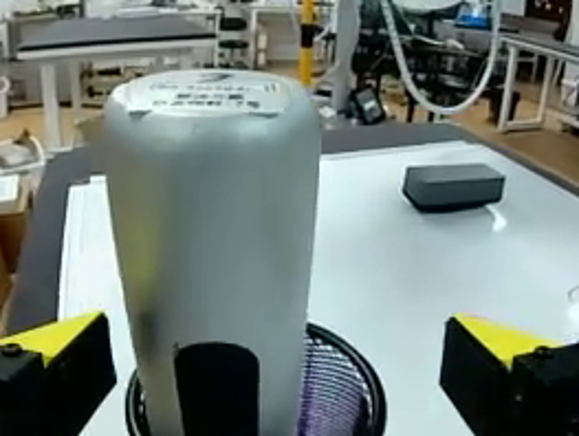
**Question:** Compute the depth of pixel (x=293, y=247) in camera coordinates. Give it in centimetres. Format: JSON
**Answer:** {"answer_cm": 11}

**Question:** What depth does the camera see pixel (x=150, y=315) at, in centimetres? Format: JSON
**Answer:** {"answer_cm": 11}

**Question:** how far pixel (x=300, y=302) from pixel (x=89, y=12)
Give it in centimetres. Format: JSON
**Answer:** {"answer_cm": 397}

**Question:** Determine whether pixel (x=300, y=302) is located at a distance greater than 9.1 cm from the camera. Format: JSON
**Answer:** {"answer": true}

